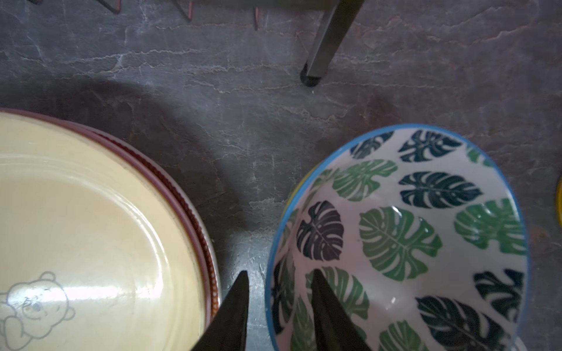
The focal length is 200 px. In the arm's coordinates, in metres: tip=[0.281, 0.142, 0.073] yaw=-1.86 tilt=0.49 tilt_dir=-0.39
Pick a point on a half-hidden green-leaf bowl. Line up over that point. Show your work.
Half-hidden green-leaf bowl: at (402, 217)
Going straight down, the gripper lands at: (275, 283)
Gap right in the picture: about 0.083 m
Gap up in the picture: about 0.023 m
Picture right, in the arm's axes = (cos(yaw), sin(yaw)) = (cos(-1.86), sin(-1.86)) = (-0.285, -0.958)
Picture up, in the arm's axes = (-sin(yaw), cos(yaw)) = (0.958, -0.285)
Move = gap right * picture right + gap up * picture up = 0.083 * (-0.285, -0.958) + 0.023 * (0.958, -0.285) = (-0.002, -0.086) m
New position = tip + move = (0.281, 0.142) + (-0.002, -0.086) = (0.279, 0.056) m
Distance to move = sqrt((-0.002)^2 + (-0.086)^2) = 0.086 m
Lined up before the move (within 0.02 m)? 0.086 >= 0.02, so no
